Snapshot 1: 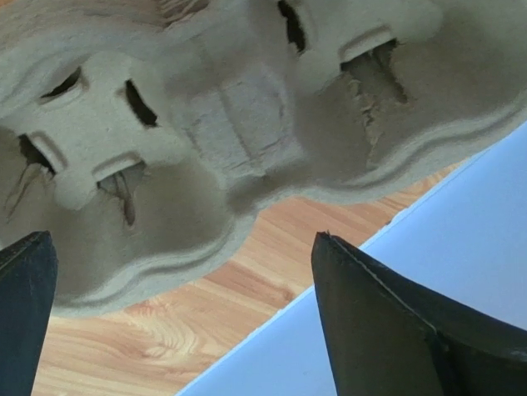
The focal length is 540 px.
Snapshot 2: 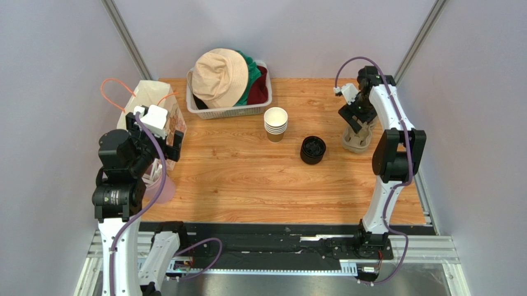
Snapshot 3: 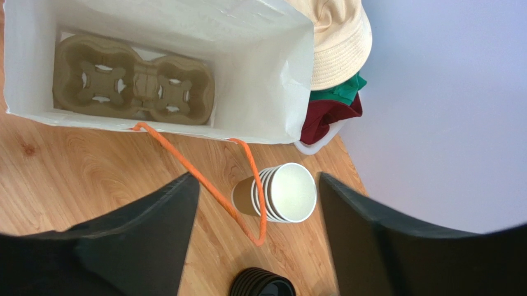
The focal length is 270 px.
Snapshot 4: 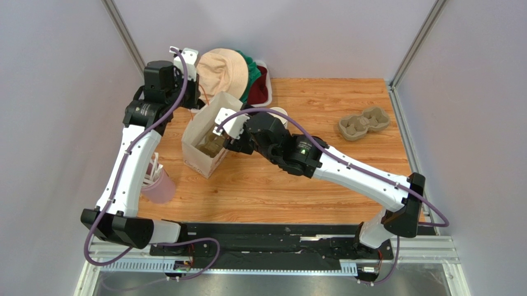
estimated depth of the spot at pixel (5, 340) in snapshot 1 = 10.3 centimeters.
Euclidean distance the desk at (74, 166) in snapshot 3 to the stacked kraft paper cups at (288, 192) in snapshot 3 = 30.4 centimeters.
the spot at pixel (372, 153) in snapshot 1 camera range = 19.5 centimeters.
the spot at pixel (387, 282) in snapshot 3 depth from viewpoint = 7.0 centimeters.
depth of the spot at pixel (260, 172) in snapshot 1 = 18.0 centimeters.
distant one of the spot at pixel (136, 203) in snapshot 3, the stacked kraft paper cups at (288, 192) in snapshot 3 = The stacked kraft paper cups at (288, 192) in snapshot 3.
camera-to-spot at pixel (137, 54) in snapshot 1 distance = 14.4 centimeters.
